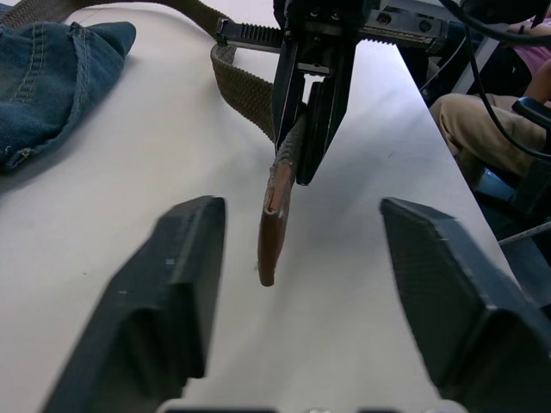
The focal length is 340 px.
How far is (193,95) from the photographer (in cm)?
27.2

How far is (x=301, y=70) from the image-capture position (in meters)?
0.166

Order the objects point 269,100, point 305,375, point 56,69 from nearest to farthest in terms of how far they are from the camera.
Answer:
1. point 305,375
2. point 269,100
3. point 56,69

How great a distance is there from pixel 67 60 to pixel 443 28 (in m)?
0.250

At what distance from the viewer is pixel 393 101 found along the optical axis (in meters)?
0.319

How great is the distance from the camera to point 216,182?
205mm

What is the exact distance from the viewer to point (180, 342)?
6.3 cm

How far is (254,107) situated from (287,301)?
110mm

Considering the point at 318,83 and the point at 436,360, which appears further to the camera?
the point at 318,83

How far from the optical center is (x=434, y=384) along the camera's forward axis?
6.8 cm

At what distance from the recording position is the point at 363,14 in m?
0.152

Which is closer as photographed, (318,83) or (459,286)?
(459,286)

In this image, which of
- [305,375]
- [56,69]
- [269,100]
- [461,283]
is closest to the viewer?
[461,283]

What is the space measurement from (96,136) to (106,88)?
5.4 cm

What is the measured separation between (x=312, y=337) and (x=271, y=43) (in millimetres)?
164

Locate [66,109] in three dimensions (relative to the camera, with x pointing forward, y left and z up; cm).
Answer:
(22.3, 13.7, 6.4)

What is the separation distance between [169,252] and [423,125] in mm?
292

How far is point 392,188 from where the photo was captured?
0.747 ft

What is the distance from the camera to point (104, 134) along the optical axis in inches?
9.01

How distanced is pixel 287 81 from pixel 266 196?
3.42 inches

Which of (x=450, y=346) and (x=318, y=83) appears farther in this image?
(x=318, y=83)

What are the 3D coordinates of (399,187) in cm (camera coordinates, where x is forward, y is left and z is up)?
(23.1, -8.5, 1.3)

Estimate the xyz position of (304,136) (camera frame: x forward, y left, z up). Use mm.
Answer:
(152, -14, 31)
